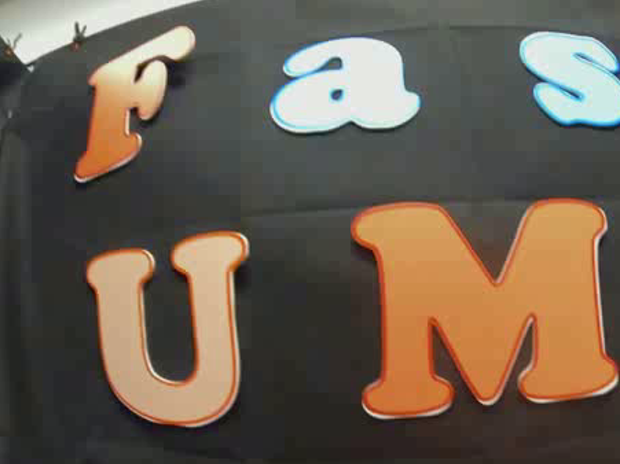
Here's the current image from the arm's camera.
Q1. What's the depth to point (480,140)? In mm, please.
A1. I'd estimate 624 millimetres.

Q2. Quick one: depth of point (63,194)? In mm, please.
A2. Roughly 758 millimetres.

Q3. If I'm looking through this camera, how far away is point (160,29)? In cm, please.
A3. Its depth is about 85.3 centimetres.

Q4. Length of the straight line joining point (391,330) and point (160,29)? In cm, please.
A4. It's about 86.0 centimetres.

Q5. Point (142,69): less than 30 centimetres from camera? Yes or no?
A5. No.

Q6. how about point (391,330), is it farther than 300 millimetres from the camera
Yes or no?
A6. Yes.

